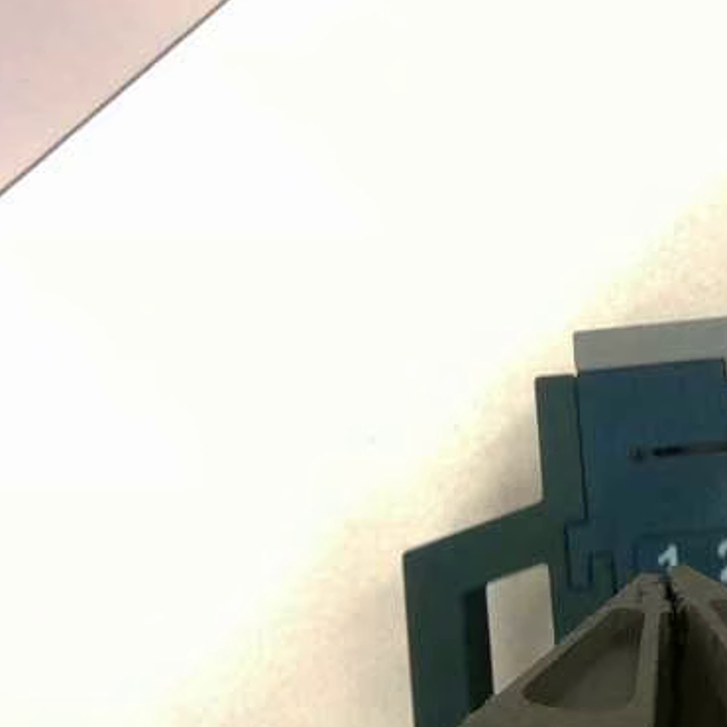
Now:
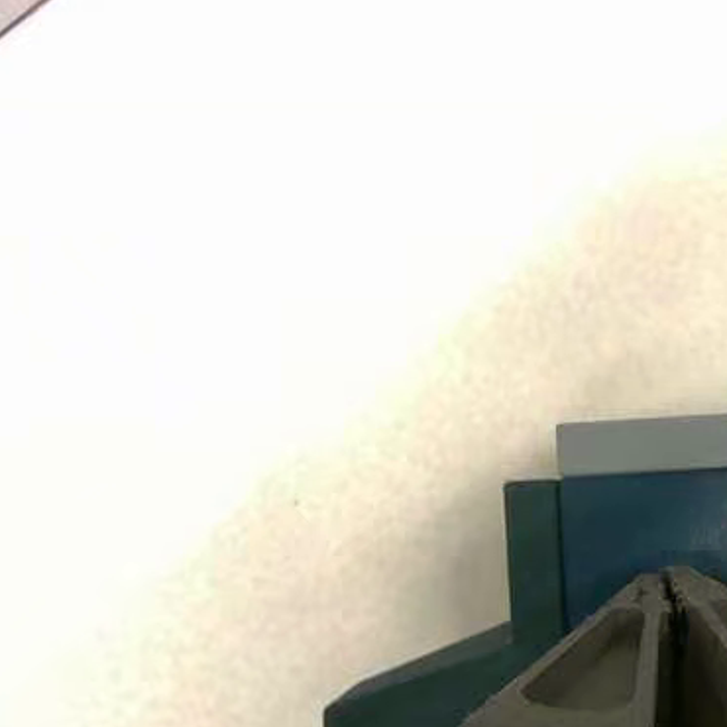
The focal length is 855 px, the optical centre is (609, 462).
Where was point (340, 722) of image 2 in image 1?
[419, 562]
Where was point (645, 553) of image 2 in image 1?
[641, 427]
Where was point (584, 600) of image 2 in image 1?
[598, 467]
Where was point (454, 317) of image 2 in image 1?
[497, 284]
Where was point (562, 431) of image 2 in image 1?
[578, 337]
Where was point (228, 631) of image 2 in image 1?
[319, 547]
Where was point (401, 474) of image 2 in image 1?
[457, 414]
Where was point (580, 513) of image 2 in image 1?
[592, 399]
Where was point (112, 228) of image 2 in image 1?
[223, 226]
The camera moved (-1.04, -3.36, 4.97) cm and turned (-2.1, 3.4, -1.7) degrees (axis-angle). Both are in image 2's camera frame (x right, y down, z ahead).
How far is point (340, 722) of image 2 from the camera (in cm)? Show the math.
Match in image 1: (419, 562)
Lens distortion: small
With the camera's turn undone = (419, 562) rotated by (2.1, -3.4, 1.7) degrees = (363, 525)
Disparity in y = 525 - 722 = -197 px
Pixels from centre = 525 - 462 = 63 px
Depth = (focal length * move down - pixels from centre * move ahead) / disparity = (855 * (-3.36) - 63 * 4.97) / (-197) = (-2872.8 - 313.11) / (-197) = -3185.91 / (-197) = 16.2 cm
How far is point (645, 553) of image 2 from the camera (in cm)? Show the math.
Match in image 1: (641, 427)
Lens distortion: small
With the camera's turn undone = (641, 427) rotated by (2.1, -3.4, 1.7) degrees = (592, 396)
Disparity in y = 396 - 553 = -157 px
Pixels from centre = 396 - 462 = -66 px
Depth = (focal length * move down - pixels from centre * move ahead) / disparity = (855 * (-3.36) - (-66) * 4.97) / (-157) = (-2872.8 - (-328.02)) / (-157) = -2544.78 / (-157) = 16.2 cm
